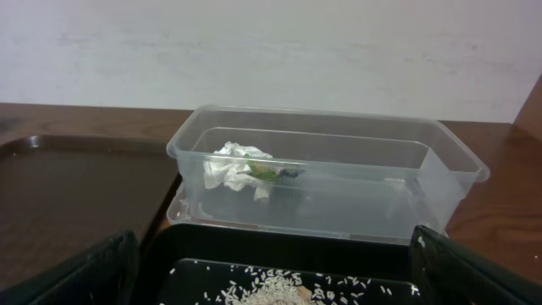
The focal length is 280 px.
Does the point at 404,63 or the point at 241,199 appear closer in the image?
the point at 241,199

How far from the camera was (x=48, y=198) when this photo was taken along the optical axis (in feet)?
1.137

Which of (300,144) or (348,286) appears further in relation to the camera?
(300,144)

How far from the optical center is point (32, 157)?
1.393ft

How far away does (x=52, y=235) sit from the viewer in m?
0.297

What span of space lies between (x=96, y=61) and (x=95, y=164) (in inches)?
10.55

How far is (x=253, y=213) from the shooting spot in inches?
12.18

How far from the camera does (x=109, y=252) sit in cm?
8.1

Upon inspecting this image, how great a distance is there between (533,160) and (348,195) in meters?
0.428

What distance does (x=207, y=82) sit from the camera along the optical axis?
579mm

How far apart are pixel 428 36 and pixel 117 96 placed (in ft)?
2.136

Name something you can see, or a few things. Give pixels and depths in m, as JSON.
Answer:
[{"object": "tub", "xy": [440, 181], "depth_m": 0.264}, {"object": "black tray", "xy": [296, 246], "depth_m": 0.264}]

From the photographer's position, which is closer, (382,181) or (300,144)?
(382,181)

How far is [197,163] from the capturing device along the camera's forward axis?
27.9 cm

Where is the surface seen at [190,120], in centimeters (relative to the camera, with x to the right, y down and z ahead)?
(-9.3, -3.7, 32.9)

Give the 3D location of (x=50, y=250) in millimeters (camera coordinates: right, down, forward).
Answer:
(-225, 102, 281)

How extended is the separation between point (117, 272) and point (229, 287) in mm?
190

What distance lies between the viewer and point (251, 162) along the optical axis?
0.889 ft
